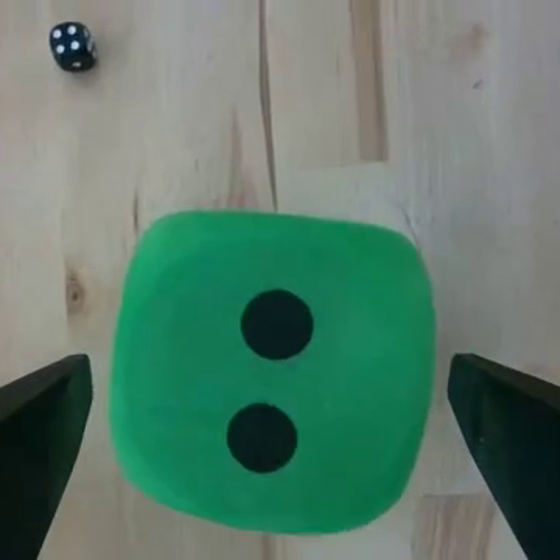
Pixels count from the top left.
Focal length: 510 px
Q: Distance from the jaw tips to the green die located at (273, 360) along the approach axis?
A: Along the tool axis, the green die located at (273, 360) sits beyond the tool tip by 9 millimetres.
